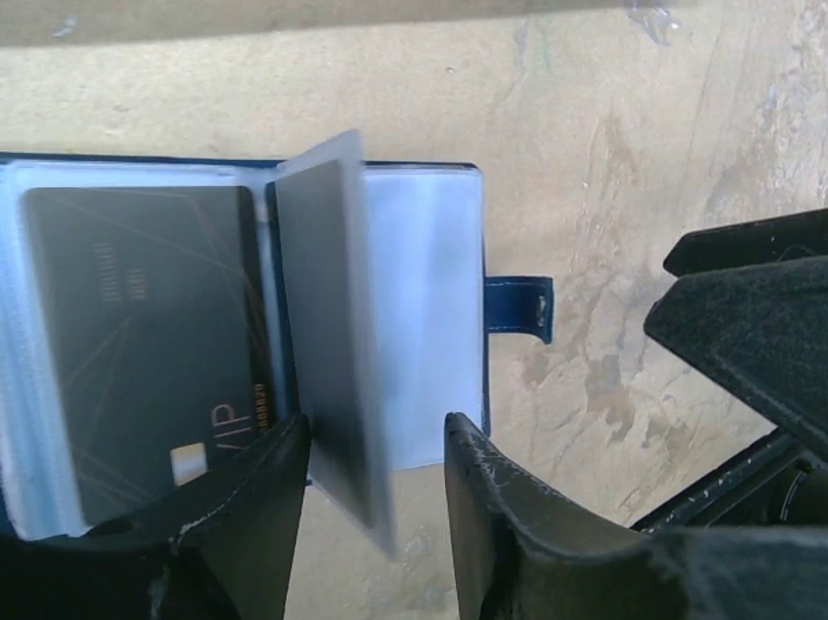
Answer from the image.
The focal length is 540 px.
Input: which way does the black card seen at 148,272 need to move to get to the grey card seen at 320,185? left or right?
Output: right
Input: would the gripper's fingertips end up beyond the black card seen at 148,272 after going 10mm forward? (Y/N)
Output: N
